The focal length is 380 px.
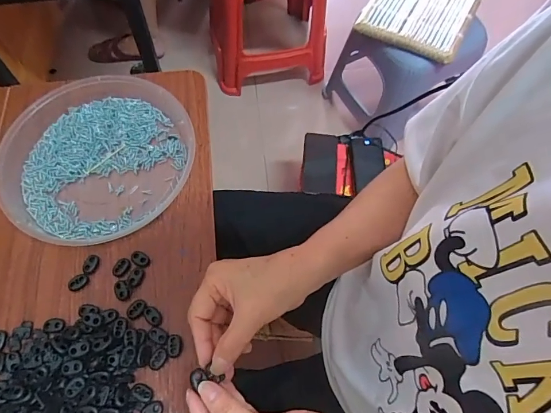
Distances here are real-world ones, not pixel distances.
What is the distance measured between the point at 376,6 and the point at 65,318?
92.2cm

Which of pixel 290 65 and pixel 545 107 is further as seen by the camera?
pixel 290 65

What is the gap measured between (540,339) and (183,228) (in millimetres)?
336

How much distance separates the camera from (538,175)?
0.771ft

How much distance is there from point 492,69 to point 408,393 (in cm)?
25.2

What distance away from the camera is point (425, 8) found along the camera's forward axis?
0.932 m

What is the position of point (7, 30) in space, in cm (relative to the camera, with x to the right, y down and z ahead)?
(-85.7, -56.2, 114.1)

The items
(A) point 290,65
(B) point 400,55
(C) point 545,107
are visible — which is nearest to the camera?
(C) point 545,107

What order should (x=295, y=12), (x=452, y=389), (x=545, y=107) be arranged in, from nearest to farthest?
(x=545, y=107)
(x=452, y=389)
(x=295, y=12)

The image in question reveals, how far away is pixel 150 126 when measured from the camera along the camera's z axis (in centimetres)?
49.1

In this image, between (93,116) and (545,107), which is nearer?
(545,107)

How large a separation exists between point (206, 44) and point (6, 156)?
1050 mm

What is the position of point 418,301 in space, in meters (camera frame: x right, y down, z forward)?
(0.108, 0.072, 0.300)

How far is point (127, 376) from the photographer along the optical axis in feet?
1.183

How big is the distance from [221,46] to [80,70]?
0.577 meters

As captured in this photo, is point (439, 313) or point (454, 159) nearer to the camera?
point (439, 313)

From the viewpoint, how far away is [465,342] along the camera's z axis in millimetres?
257

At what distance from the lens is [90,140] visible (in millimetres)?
473

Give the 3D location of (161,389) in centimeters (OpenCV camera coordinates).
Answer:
(-11.3, 18.1, 36.7)

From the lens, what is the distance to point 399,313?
0.326 metres

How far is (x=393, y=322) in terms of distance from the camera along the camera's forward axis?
337 mm

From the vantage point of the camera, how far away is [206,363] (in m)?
0.311

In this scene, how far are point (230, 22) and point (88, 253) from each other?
0.873 meters
